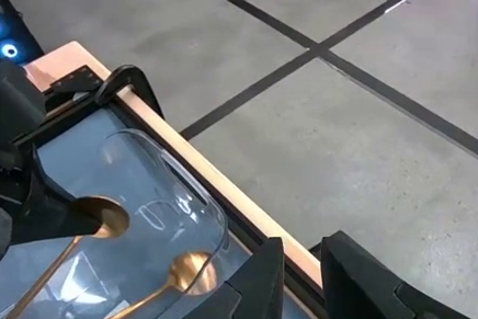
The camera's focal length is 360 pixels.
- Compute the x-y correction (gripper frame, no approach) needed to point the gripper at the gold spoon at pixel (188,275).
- Left 9.7 cm; down 14.4 cm.
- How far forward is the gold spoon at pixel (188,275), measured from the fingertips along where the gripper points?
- 20.6 cm.
